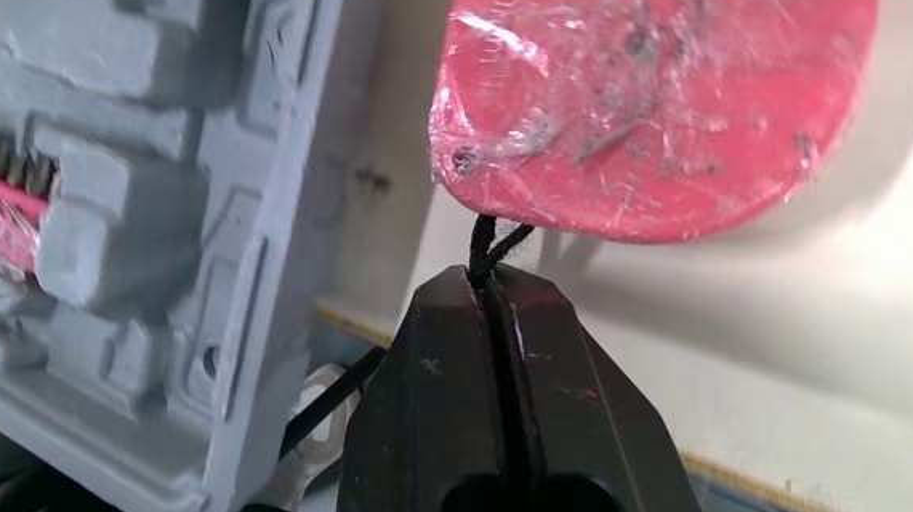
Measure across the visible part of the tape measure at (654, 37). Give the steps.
Actual span ≈ 5.5 cm
Endpoints: (452, 1), (860, 75)
Span in pixels = √((860 - 452)² + (75 - 1)²) = 415 px
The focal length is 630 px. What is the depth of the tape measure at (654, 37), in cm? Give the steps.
Distance = focal length × actual span / span in pixels = 630 × 5.5 / 415 = 8.3 cm
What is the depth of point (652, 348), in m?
0.10
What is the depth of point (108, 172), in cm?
13.1
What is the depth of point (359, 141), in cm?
11.9
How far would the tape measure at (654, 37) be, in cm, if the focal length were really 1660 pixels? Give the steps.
Distance = focal length × actual span / span in pixels = 1660 × 5.5 / 415 = 22.0 cm
